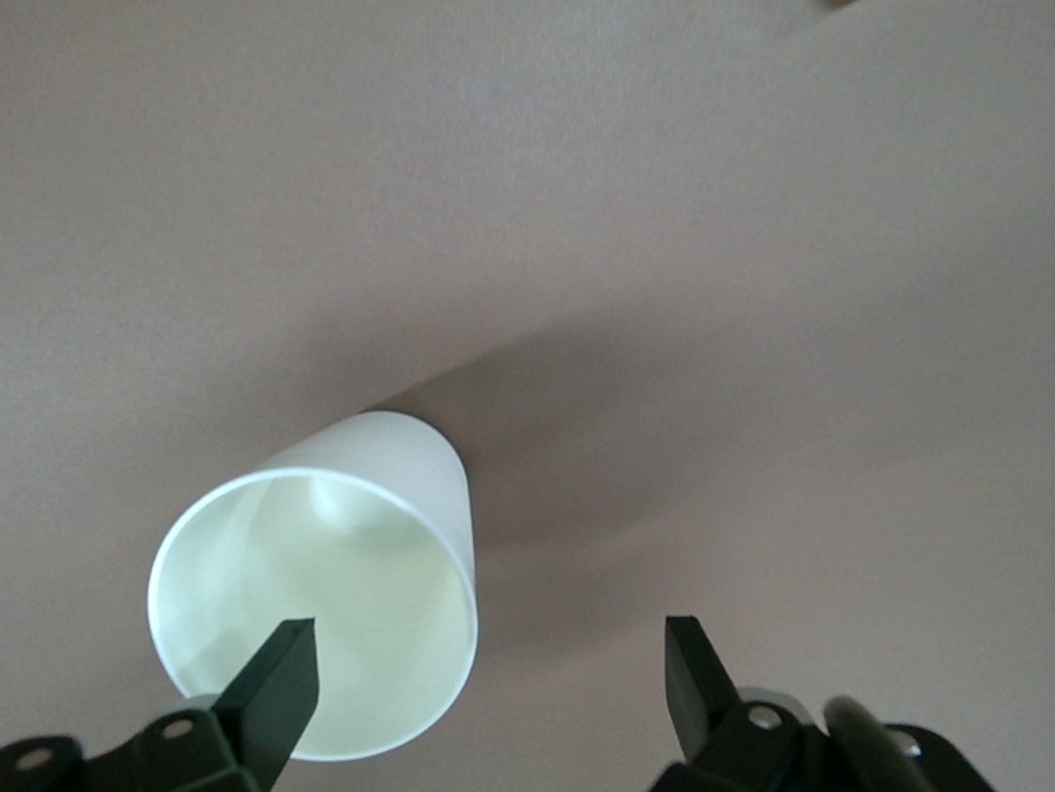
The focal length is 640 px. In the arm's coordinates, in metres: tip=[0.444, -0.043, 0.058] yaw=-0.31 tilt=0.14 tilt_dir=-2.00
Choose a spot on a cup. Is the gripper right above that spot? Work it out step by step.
Cup: pixel (346, 535)
Going straight down, the gripper lands at: (501, 521)
Gap right in the picture: about -0.054 m
Gap up in the picture: about -0.002 m
Picture right, in the arm's axes = (cos(yaw), sin(yaw)) = (cos(-0.31), sin(-0.31)) = (0.952, -0.305)
Picture up, in the arm's axes = (-sin(yaw), cos(yaw)) = (0.305, 0.952)
Move = gap right * picture right + gap up * picture up = -0.054 * (0.952, -0.305) + (-0.002) * (0.305, 0.952) = (-0.052, 0.015) m
Target = tip + move = (0.444, -0.043) + (-0.052, 0.015) = (0.392, -0.028) m
Distance to move = sqrt((-0.052)^2 + 0.015^2) = 0.054 m
Lined up (within 0.02 m)? 0.054 >= 0.02, so no
